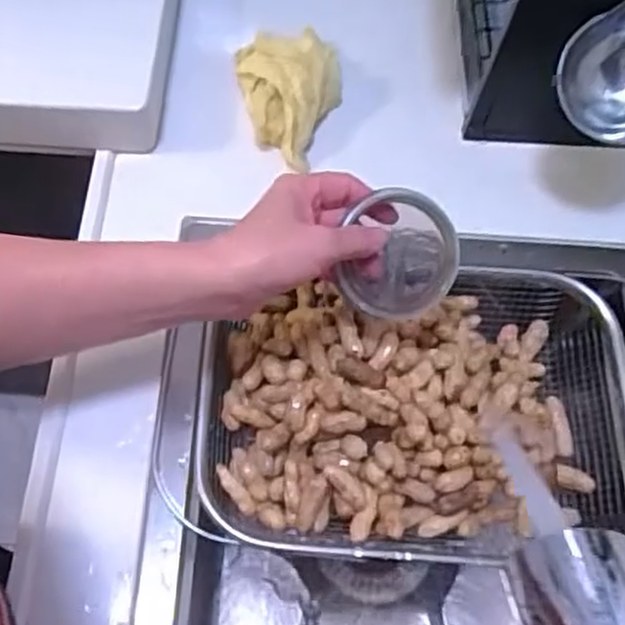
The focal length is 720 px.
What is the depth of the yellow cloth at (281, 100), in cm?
58.6
